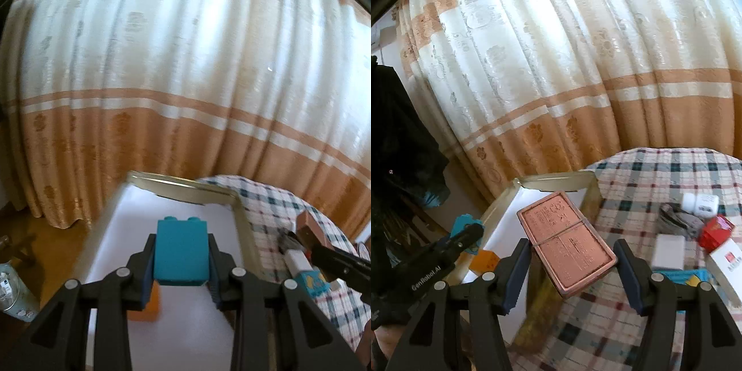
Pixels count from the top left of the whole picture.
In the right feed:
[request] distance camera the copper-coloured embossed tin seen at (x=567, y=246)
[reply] Estimated at 107 millimetres.
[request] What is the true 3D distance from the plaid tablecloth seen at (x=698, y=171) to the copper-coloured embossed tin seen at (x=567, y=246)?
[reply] roughly 301 millimetres
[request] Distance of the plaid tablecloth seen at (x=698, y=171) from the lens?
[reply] Its depth is about 248 millimetres.
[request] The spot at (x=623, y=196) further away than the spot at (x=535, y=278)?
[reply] Yes
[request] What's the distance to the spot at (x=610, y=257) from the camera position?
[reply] That's 98 millimetres.
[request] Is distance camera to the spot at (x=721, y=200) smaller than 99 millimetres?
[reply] No
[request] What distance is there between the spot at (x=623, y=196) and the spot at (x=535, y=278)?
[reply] They're about 202 millimetres apart.
